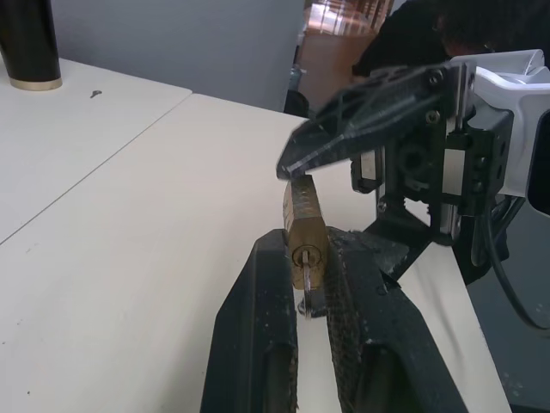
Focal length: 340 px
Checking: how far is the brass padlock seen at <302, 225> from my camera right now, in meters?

Estimated at 0.090 meters.

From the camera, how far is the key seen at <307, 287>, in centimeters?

I'd say 9.2 centimeters.

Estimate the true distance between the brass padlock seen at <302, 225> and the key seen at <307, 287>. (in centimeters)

My estimate is 1.7 centimeters.

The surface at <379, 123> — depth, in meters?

About 0.107 meters.

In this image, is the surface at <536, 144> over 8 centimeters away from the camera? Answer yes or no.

yes

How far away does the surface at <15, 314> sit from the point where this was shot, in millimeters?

It's 216 millimeters away.

